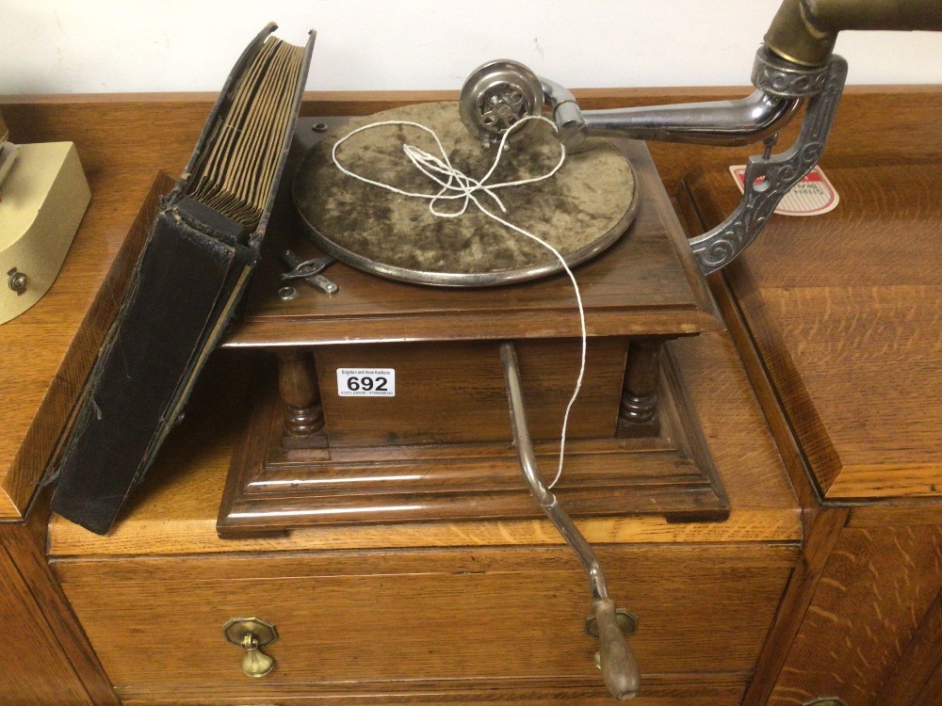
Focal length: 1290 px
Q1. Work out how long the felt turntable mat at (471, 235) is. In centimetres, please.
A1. Roughly 25.1 cm.

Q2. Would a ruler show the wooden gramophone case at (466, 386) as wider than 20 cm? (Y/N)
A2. Y.

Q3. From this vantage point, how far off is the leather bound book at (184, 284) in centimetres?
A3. Estimated at 84.5 cm.

